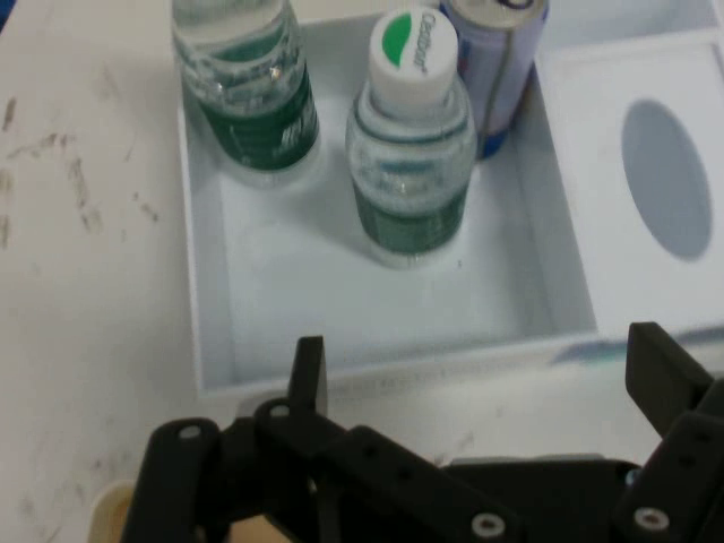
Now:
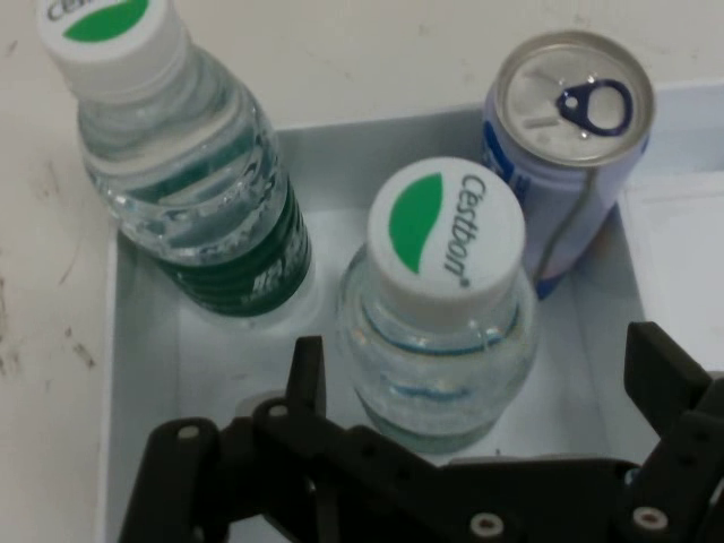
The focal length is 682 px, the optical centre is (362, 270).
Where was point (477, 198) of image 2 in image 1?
[431, 25]
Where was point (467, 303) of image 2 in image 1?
[426, 85]
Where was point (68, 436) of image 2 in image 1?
[143, 269]
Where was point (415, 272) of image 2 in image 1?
[397, 66]
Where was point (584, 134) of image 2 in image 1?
[503, 6]
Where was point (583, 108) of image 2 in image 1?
out of view
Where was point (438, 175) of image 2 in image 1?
[408, 13]
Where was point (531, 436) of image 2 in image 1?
[483, 253]
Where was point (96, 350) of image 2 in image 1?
[158, 208]
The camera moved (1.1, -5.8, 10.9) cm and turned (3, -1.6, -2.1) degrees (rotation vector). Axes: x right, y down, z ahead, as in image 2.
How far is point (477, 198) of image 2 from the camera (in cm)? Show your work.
Match in image 1: (431, 25)
Lens distortion: small
Corrected for the turn = (431, 25) rotated by (-3, 1.6, 2.1) degrees = (457, 67)
Parallax in y = 67 - 198 = -131 px
Pixels from centre = 67 - 270 = -203 px
Depth = (focal length * move down - pixels from centre * move ahead) / parallax = (682 * (-5.8) - (-203) * 10.9) / (-131) = (-3955.6 - (-2212.7)) / (-131) = -1742.9 / (-131) = 13.3 cm
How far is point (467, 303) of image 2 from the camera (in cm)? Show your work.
Match in image 1: (426, 85)
Lens distortion: small
Corrected for the turn = (426, 85) rotated by (-3, 1.6, 2.1) degrees = (450, 125)
Parallax in y = 125 - 303 = -178 px
Pixels from centre = 125 - 270 = -145 px
Depth = (focal length * move down - pixels from centre * move ahead) / parallax = (682 * (-5.8) - (-145) * 10.9) / (-178) = (-3955.6 - (-1580.5)) / (-178) = -2375.1 / (-178) = 13.3 cm
